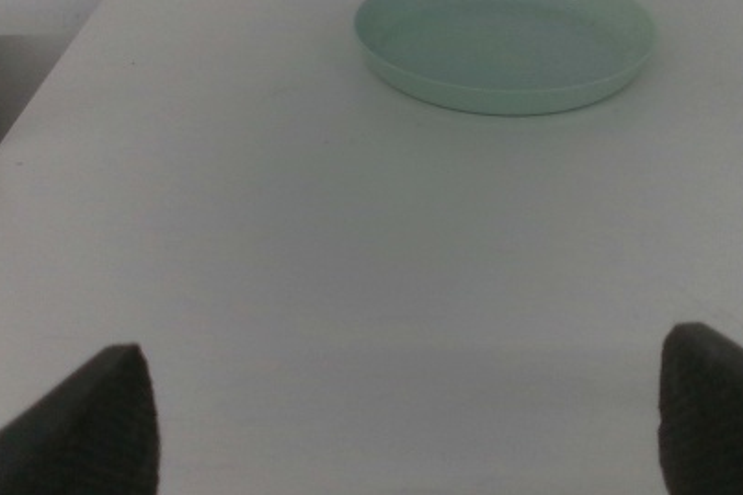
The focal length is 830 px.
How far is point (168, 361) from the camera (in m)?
0.313
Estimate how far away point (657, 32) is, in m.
0.561
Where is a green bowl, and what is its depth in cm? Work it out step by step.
Location: (495, 41)
Edges: (361, 41), (651, 41)
Size in the image = 651 − 361 = 290 px
Physical size ≈ 18.0 cm
Distance = focal length × physical size / size in the image = 830 × 18.0 / 290 = 51.5 cm
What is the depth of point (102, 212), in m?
0.395
